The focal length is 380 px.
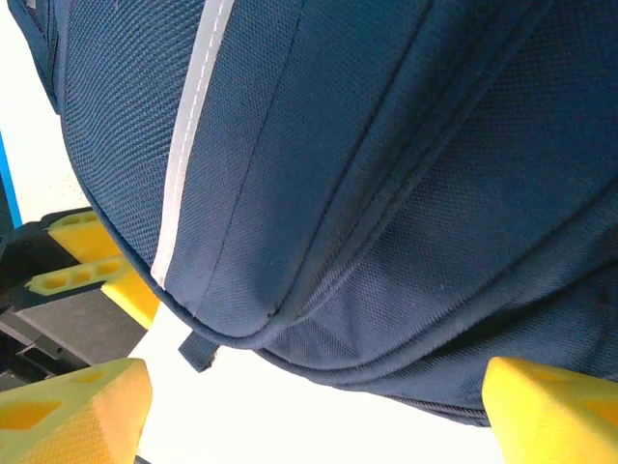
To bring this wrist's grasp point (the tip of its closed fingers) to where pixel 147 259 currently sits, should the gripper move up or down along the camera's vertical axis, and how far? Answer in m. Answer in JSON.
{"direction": "up", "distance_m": 0.026}

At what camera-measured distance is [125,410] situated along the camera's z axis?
82 mm

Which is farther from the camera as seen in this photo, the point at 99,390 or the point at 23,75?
the point at 23,75

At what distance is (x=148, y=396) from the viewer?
0.305ft

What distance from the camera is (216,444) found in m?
0.336

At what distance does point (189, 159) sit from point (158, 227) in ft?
0.101

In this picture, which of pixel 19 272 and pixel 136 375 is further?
pixel 19 272

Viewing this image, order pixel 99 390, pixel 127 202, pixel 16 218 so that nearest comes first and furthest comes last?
pixel 99 390 < pixel 127 202 < pixel 16 218

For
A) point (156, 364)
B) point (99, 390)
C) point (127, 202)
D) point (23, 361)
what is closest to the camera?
point (99, 390)

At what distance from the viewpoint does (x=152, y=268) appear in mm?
138

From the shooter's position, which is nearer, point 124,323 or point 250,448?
point 124,323

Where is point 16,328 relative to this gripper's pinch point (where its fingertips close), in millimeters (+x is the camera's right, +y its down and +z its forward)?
(-133, 7, 75)

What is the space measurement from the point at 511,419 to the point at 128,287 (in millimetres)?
162

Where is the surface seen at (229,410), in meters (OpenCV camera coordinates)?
(-0.068, 0.146, 0.314)

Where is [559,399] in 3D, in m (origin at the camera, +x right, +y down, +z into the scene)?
(0.045, 0.030, 0.068)

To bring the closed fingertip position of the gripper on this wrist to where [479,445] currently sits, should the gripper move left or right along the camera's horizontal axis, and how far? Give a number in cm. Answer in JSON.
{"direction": "right", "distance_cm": 8.5}

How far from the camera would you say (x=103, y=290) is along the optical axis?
0.172 m

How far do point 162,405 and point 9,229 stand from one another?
1.403 ft

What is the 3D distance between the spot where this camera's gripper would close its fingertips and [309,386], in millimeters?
174

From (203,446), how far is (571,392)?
359mm

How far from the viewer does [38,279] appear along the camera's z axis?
0.178 metres

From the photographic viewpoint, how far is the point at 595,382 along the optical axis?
0.243ft

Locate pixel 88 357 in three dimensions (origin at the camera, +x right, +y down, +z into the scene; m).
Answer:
(-0.109, 0.060, 0.184)

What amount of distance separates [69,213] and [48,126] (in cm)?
28.3

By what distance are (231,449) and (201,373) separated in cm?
7.0

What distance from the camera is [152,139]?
113mm

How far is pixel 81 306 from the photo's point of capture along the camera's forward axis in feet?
0.561
